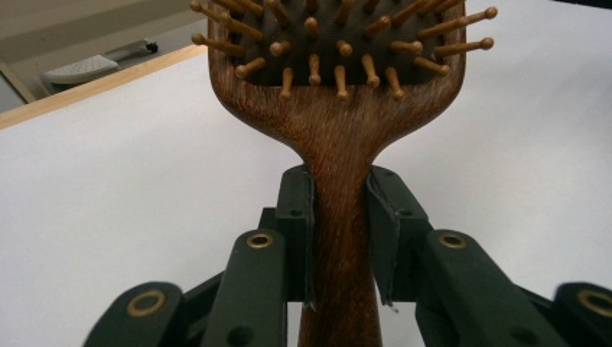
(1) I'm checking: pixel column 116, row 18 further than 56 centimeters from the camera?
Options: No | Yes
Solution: Yes
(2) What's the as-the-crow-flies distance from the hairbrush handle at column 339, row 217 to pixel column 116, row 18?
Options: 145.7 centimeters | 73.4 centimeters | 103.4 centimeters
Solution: 145.7 centimeters
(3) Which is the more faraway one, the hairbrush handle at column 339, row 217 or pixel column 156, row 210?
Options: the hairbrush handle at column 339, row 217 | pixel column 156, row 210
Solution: pixel column 156, row 210
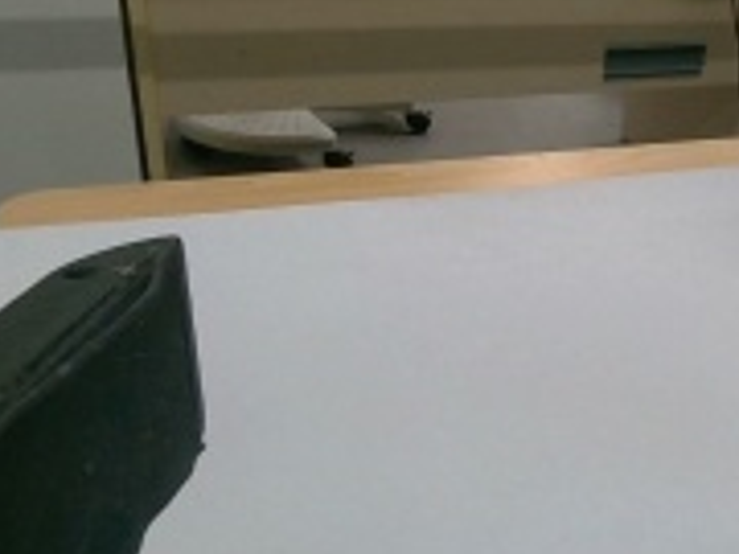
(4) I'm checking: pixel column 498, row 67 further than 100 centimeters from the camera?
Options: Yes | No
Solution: Yes
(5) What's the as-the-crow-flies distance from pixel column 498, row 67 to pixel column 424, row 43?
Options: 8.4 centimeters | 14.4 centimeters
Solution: 14.4 centimeters
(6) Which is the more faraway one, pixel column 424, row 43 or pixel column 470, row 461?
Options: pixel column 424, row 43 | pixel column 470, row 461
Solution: pixel column 424, row 43
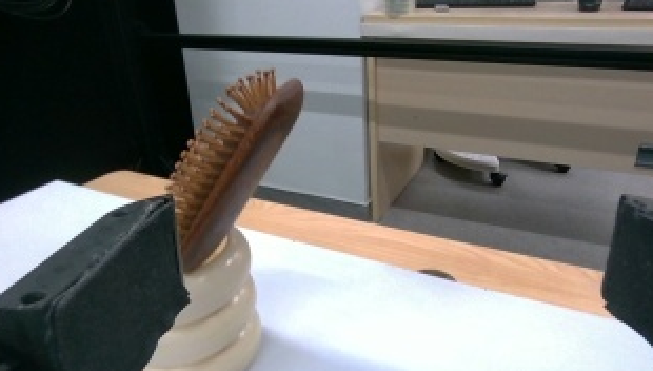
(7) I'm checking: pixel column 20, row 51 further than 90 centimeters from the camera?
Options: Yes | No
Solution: Yes
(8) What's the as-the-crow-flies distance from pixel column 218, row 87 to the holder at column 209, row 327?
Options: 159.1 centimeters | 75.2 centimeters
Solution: 159.1 centimeters
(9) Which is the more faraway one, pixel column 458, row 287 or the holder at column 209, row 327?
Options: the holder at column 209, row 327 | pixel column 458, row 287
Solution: pixel column 458, row 287
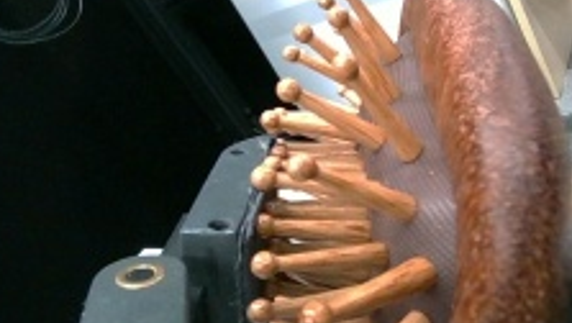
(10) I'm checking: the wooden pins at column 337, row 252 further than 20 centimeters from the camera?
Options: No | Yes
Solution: No
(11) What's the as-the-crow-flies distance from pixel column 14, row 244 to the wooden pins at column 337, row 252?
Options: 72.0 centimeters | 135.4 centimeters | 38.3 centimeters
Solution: 135.4 centimeters
